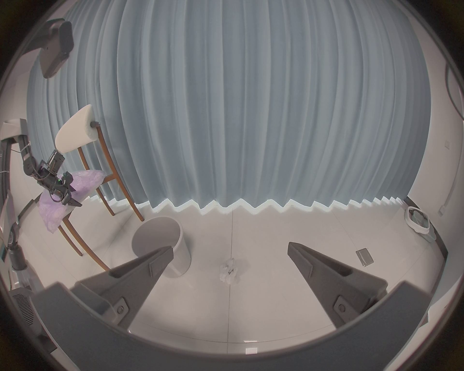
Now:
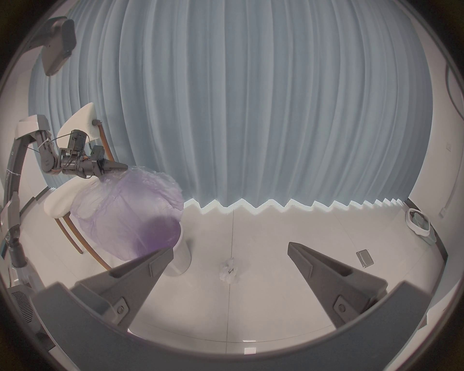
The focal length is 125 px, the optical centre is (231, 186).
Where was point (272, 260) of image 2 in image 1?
[272, 260]
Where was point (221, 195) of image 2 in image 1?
[220, 196]
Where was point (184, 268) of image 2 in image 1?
[184, 269]
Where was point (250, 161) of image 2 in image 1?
[249, 162]
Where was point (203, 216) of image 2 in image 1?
[203, 217]
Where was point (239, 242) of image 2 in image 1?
[239, 242]
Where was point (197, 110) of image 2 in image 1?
[195, 111]
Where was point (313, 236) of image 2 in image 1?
[312, 236]
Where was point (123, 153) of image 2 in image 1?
[121, 154]
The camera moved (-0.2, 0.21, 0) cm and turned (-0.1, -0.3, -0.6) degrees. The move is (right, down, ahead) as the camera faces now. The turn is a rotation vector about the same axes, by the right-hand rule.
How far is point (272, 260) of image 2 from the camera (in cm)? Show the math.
Match in image 1: (272, 260)
Lens distortion: too large to triangulate
Estimated depth ≈ 55.6 cm
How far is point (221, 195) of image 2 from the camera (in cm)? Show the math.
Match in image 1: (220, 196)
Lens distortion: small
With the camera's turn undone = (220, 196) rotated by (0.1, 0.3, 0.6) degrees = (221, 196)
Shift in y = 196 − 195 = 1 px, too small to triangulate
Estimated depth ≈ 83.2 cm
